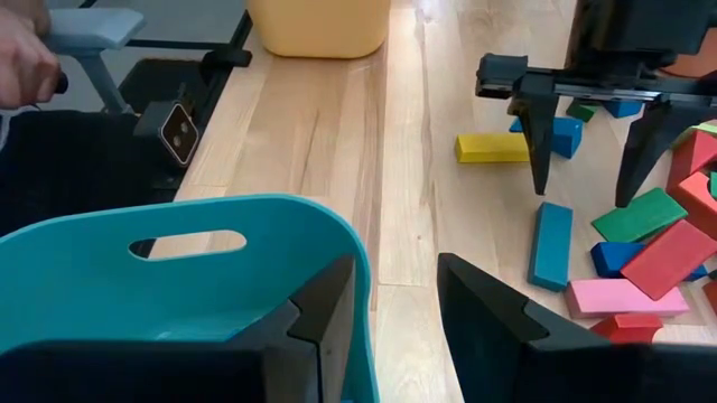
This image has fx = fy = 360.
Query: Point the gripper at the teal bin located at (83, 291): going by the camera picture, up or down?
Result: down
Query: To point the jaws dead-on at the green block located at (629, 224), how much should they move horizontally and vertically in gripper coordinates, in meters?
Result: 0.21 m to the right and 0.06 m down
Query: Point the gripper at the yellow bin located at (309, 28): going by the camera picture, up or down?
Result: up
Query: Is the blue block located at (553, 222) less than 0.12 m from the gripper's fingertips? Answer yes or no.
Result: no
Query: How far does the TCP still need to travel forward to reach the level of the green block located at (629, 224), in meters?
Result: 0.17 m
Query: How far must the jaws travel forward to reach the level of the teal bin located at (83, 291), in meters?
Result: 0.07 m
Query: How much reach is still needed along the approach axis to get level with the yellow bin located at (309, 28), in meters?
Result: 0.35 m
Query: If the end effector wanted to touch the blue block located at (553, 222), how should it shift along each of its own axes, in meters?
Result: 0.15 m to the right, 0.06 m down and 0.17 m forward
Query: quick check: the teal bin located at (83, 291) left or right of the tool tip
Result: left
